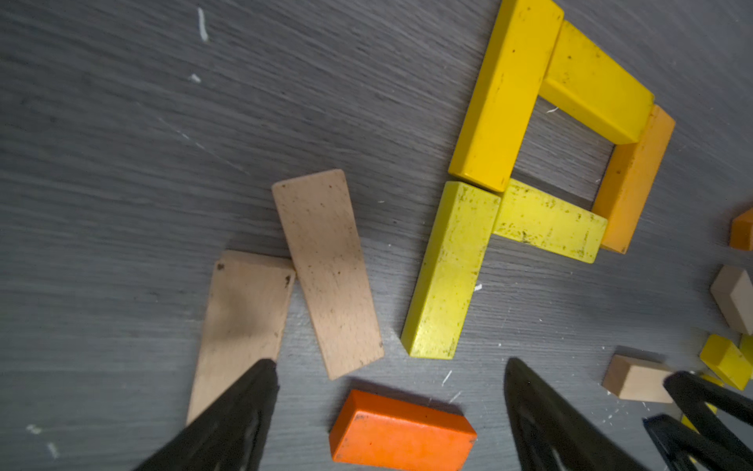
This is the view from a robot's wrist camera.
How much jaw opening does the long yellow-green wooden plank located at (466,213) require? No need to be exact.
0.03m.
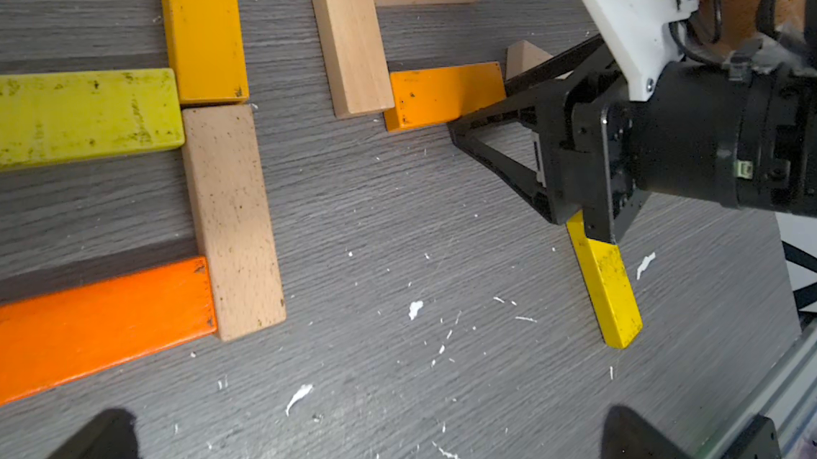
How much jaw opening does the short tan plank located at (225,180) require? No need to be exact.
0.03m.
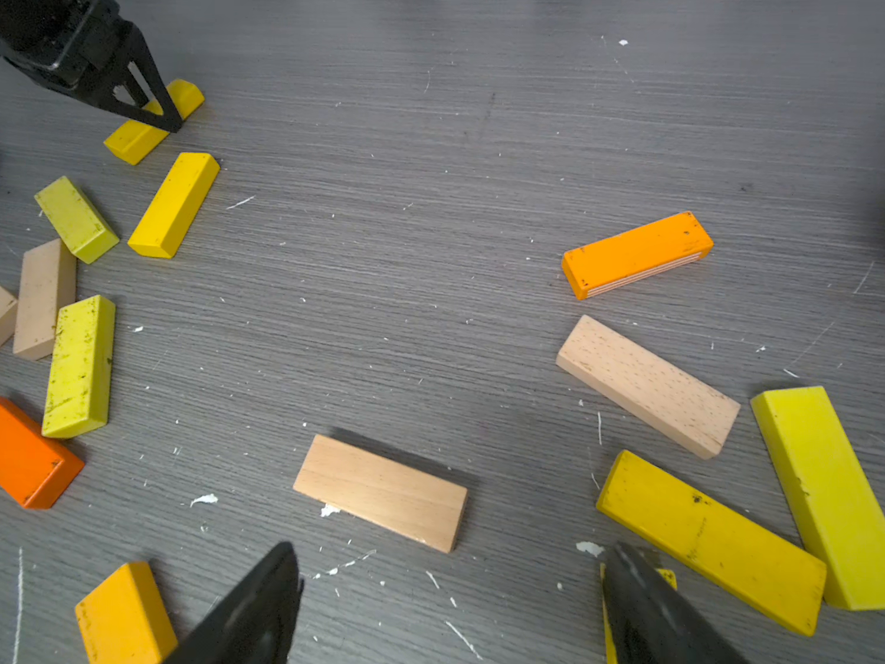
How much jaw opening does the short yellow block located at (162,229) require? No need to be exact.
0.03m.
